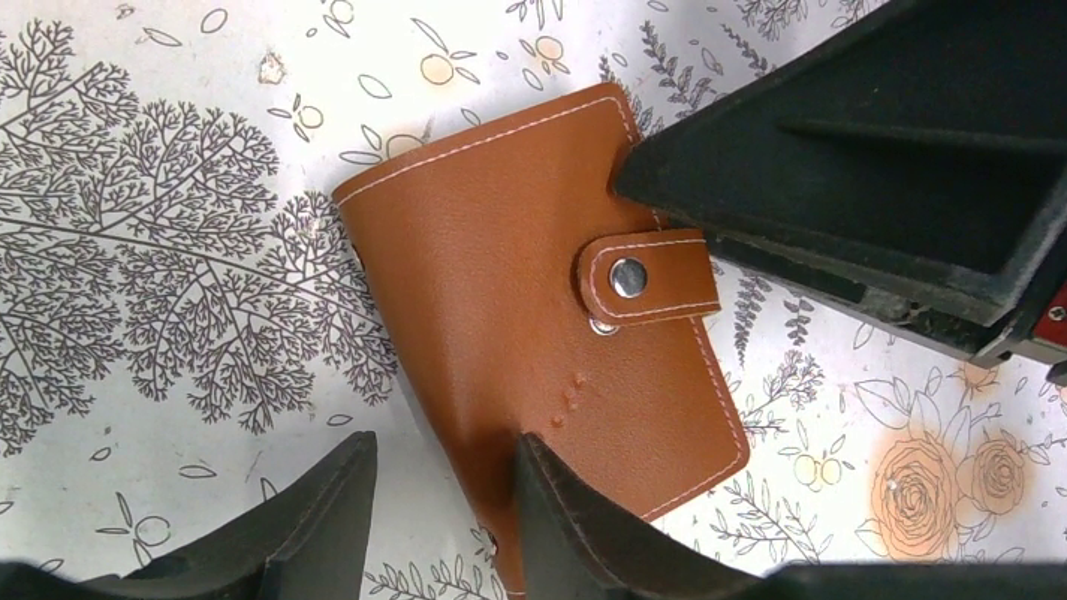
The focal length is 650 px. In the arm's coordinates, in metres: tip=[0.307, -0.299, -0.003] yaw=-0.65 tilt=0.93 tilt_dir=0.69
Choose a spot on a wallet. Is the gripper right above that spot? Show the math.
Wallet: pixel (545, 292)
Going straight down, the gripper lands at: (443, 446)
Gap right in the image ≈ 0.023 m
Gap up in the image ≈ 0.036 m
Image right, in the arm's axes = (cos(yaw), sin(yaw)) = (cos(-0.65), sin(-0.65)) = (0.796, -0.605)
Image up, in the arm's axes = (-sin(yaw), cos(yaw)) = (0.605, 0.796)
Move = gap right × image right + gap up × image up = 0.023 × (0.796, -0.605) + 0.036 × (0.605, 0.796) = (0.040, 0.015) m
Target = tip + move = (0.307, -0.299) + (0.040, 0.015) = (0.347, -0.284) m
Distance to move = √(0.040² + 0.015²) = 0.043 m
Lined up (within 0.02 m)? 0.043 ≥ 0.02, so no
